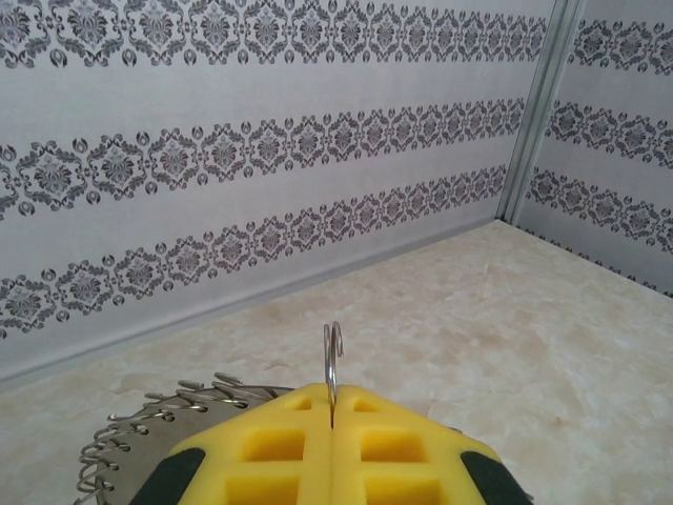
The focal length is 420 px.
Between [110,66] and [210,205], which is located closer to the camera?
[110,66]

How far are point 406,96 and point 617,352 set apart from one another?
459 millimetres

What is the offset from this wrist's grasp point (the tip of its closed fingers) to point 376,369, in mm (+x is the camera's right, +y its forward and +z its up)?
(55, 390, -99)

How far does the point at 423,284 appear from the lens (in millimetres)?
641

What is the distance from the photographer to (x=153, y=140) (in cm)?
44.7

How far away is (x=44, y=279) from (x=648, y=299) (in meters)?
0.832

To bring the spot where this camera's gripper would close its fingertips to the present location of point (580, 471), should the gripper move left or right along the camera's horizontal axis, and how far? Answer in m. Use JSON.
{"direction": "right", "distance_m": 0.236}

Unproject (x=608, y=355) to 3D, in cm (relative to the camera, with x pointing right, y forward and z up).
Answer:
(35.9, 52.6, -12.7)

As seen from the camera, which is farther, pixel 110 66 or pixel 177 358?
pixel 177 358

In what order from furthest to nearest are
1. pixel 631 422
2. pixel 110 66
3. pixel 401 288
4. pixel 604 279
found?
pixel 604 279 → pixel 401 288 → pixel 631 422 → pixel 110 66

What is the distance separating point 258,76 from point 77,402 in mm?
407

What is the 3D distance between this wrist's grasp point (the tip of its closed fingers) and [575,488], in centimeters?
39.7

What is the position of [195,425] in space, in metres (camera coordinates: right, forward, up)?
(-0.037, 0.113, -0.047)

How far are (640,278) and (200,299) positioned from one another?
764mm

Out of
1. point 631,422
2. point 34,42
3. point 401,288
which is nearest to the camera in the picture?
point 34,42

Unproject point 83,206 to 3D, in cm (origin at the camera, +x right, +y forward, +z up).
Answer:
(-26.0, 43.4, 5.2)

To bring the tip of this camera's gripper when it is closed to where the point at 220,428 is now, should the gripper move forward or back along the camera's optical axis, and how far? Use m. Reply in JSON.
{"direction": "back", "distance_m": 0.023}

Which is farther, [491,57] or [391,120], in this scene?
[491,57]

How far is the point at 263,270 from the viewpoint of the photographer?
0.610 metres

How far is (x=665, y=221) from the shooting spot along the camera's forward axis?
27.30 inches

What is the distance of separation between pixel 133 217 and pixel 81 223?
0.171 feet

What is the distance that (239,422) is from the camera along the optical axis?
0.240 feet

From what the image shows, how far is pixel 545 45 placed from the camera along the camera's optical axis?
0.758 metres

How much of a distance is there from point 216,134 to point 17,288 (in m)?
0.269

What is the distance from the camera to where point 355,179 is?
64.2 cm

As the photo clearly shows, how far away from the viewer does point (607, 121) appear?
2.392ft

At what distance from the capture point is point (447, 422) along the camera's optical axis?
426mm
